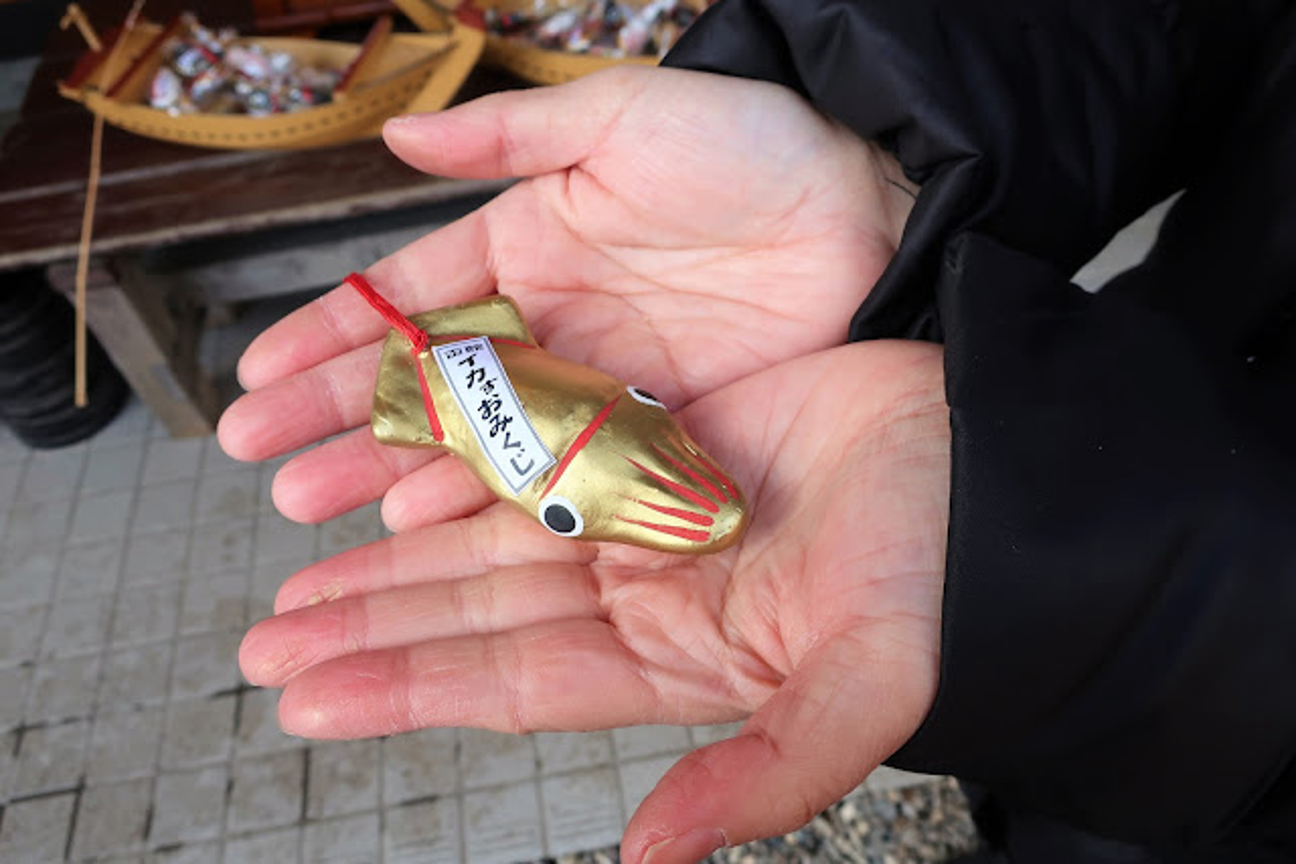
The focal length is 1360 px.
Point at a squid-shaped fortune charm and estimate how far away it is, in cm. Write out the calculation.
Position in the image: (549, 432)
Edge pixels: (347, 278), (740, 537)
Size in the image = sqrt((740 - 347)^2 + (537 - 278)^2) = 471 px
Actual size: about 10.7 cm
Depth = focal length * actual size / size in the image = 1360 * 10.7 / 471 = 30.9 cm
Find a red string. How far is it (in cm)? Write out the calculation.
Position in the image: (414, 344)
Edge pixels: (359, 274), (444, 438)
Size in the image = sqrt((444 - 359)^2 + (438 - 274)^2) = 185 px
Actual size: about 4.4 cm
Depth = focal length * actual size / size in the image = 1360 * 4.4 / 185 = 32.3 cm
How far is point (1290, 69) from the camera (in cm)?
30.9
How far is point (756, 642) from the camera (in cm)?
29.5
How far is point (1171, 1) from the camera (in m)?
0.317
